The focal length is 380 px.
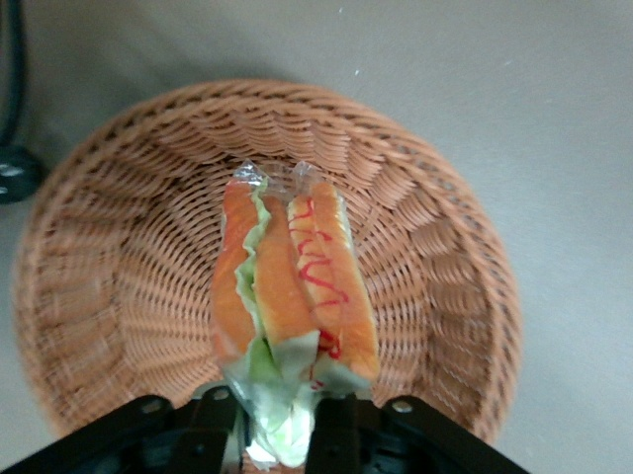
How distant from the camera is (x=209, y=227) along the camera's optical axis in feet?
0.822

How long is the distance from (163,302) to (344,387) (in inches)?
7.45

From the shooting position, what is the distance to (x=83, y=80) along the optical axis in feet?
0.814

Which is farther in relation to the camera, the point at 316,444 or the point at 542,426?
the point at 542,426

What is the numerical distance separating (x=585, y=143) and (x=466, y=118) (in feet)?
0.241

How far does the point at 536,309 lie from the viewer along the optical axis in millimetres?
255

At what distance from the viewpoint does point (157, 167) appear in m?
0.229

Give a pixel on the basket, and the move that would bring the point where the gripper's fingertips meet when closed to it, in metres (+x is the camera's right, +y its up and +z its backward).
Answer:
[109, 296], offset (-0.134, 0.014, -0.103)

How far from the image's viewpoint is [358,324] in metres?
0.120

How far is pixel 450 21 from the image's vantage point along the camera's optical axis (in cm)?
22.4

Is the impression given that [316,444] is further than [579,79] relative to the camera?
No

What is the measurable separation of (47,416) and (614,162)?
0.389 m

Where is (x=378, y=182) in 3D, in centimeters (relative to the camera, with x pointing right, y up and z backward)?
(3.4, 3.4, -21.8)

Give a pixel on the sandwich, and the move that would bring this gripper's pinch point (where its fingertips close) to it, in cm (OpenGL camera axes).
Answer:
(292, 286), offset (0.4, 3.8, 4.1)

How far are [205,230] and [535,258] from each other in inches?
8.51

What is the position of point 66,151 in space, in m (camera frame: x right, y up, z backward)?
(-0.172, 0.062, -0.259)

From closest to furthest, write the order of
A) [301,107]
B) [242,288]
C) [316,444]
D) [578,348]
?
[316,444]
[242,288]
[301,107]
[578,348]

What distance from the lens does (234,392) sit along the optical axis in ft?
0.384

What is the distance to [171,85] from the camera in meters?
0.244
